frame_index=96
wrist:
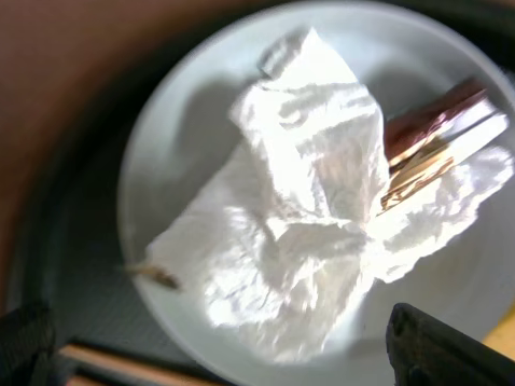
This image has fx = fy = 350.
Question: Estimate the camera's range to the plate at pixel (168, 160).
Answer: 0.178 metres.

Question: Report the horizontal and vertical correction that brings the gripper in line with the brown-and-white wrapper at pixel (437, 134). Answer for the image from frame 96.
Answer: 0.100 metres right / 0.029 metres up.

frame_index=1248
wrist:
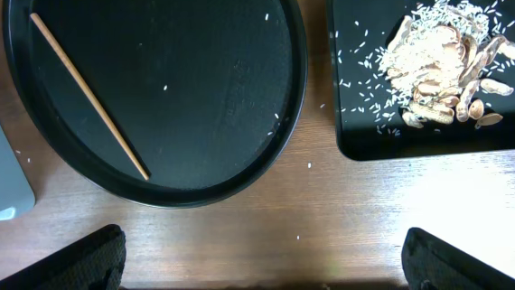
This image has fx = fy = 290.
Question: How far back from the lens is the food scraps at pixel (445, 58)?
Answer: 0.294 metres.

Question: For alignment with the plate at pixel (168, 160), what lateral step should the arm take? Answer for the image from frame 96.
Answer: 0.026 metres left.

